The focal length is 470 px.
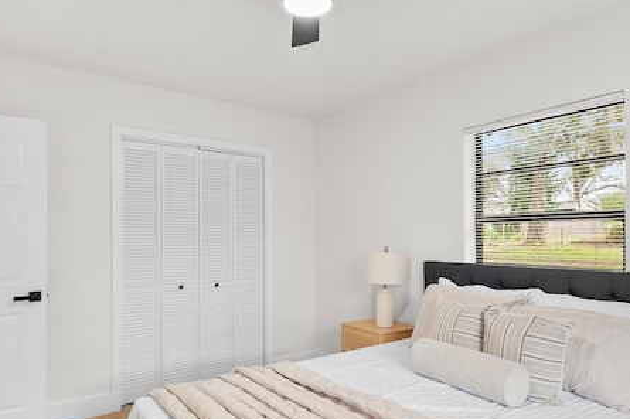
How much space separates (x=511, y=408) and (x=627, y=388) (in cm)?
48

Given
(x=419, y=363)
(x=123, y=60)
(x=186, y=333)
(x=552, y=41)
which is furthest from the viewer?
(x=186, y=333)

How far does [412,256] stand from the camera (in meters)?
3.67

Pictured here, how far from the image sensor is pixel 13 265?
3.06 metres

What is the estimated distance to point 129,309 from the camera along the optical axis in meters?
3.73

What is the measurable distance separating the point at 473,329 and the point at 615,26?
1796 millimetres

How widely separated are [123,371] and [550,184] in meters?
3.38

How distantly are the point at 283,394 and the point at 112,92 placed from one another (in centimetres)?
277

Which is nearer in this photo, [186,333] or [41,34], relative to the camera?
[41,34]

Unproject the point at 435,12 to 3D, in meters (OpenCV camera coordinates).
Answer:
(0.66, -1.09, 2.59)

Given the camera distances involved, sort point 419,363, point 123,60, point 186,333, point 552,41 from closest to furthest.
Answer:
point 419,363
point 552,41
point 123,60
point 186,333

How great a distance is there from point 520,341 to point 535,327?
97mm

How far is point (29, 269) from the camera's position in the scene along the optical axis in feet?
10.2

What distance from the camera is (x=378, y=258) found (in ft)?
11.9

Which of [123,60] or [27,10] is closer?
[27,10]

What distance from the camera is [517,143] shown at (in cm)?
305

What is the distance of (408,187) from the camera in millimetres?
3721

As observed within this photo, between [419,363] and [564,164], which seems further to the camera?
[564,164]

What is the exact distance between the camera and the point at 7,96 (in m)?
3.27

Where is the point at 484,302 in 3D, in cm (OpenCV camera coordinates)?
(95, 52, 257)

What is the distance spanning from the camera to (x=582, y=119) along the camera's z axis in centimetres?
270

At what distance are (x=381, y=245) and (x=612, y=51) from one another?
214cm

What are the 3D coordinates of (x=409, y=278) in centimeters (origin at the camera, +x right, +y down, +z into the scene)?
(75, 55, 368)
